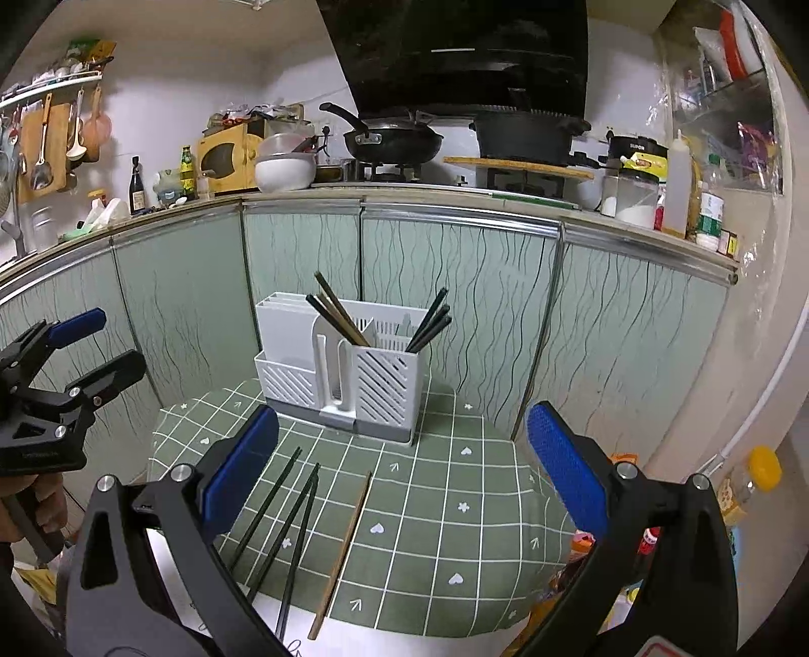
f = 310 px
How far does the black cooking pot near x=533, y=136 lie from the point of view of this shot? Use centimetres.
64.9

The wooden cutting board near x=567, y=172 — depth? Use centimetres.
61.2

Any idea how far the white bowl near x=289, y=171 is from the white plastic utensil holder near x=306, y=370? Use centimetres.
63.1

